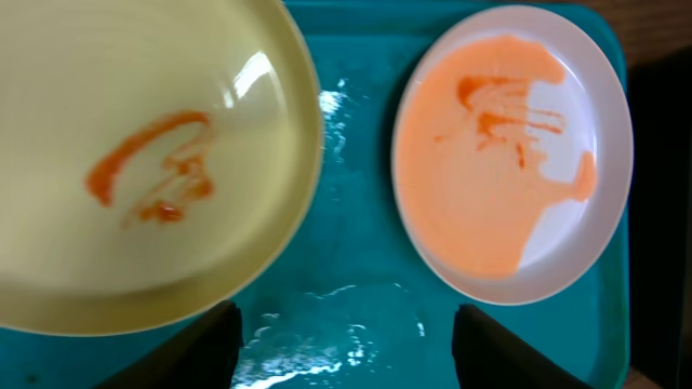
Input: How far apart sideways are the gripper tips and the pale yellow-green plate located at <143, 81>, and in what direction in millimetres? Format: JSON Count right as positive.
Output: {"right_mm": -95}
Input: Distance from the jaw tips to the pale yellow-green plate located at <143, 81> along the approach axis in millimetres? Format: JSON
Output: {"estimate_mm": 98}
Input: how much left or right till im lined up with the tray located at <349, 307>
In millimetres, please. Format: JSON Positive means right.
Output: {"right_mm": 2}
Input: In gripper-forward terms, how far away is the tray located at <349, 307> from the tips in millimetres? Format: JSON
Output: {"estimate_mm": 93}
